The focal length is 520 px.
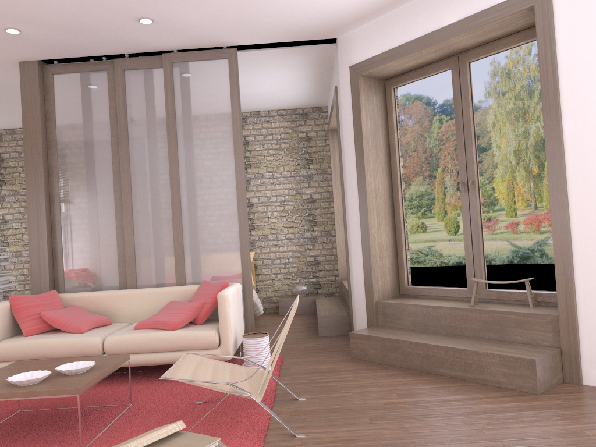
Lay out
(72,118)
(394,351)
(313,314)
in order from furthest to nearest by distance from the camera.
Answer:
(313,314) > (72,118) > (394,351)

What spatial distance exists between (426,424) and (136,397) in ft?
7.32

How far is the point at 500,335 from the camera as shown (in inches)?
162

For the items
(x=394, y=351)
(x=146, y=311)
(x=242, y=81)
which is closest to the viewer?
(x=394, y=351)

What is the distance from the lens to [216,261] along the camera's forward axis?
17.9 feet

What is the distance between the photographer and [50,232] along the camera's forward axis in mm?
5556

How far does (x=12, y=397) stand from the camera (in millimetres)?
2992

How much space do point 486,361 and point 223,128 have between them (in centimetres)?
341

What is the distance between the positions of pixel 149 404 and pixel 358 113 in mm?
3299

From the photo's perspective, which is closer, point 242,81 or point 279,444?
point 279,444

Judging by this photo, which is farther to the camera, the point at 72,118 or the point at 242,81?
the point at 242,81

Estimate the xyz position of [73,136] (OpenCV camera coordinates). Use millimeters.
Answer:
(-2443, -945, 5606)

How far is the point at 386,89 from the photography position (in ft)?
17.7

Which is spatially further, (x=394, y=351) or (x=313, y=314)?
(x=313, y=314)

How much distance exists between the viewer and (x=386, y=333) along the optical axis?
470 cm

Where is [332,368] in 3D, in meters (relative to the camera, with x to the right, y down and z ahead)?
(0.30, 1.27, 4.53)

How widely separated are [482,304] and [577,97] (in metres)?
1.86

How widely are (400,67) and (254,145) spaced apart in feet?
12.1

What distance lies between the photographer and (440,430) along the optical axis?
299cm

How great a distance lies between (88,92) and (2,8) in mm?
1367

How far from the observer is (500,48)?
441cm

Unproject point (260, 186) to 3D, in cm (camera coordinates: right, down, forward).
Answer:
(-60, -59, 829)

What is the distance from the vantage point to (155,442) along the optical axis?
213cm
